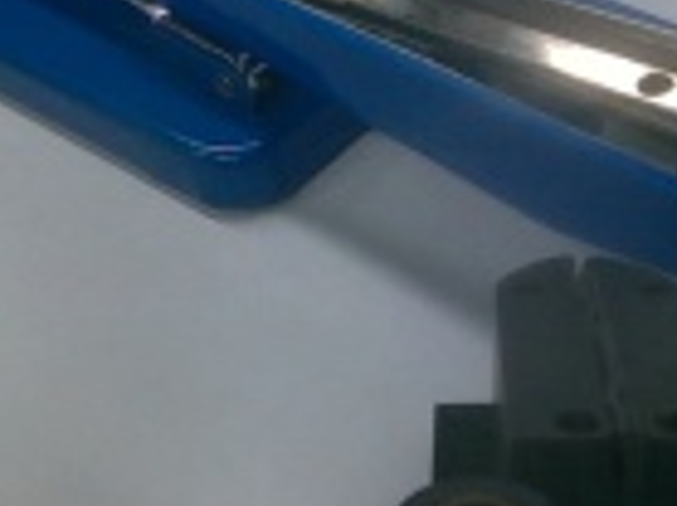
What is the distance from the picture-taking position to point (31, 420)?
142 millimetres

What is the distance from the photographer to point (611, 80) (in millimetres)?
116

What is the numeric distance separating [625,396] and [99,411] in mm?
83

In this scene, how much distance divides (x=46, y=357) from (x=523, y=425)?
0.090 meters

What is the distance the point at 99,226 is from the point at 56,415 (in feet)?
0.107

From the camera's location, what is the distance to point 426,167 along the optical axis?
0.529ft

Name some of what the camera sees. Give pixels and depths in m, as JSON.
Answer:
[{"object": "stapler", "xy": [431, 65], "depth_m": 0.126}]

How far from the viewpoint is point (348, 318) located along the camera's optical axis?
0.145 meters

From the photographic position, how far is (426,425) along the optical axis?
5.22 inches

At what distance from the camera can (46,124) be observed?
0.589 ft

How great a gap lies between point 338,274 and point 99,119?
46 mm

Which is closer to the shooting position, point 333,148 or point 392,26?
point 392,26

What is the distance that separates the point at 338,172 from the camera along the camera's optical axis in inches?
6.44

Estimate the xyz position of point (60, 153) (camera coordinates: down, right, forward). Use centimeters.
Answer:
(-1.6, -4.3, 17.4)

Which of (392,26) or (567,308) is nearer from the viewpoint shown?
(567,308)

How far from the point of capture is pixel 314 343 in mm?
144

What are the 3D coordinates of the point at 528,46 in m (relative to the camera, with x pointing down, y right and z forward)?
(-0.024, 0.023, 0.124)

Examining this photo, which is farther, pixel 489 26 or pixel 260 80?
pixel 260 80
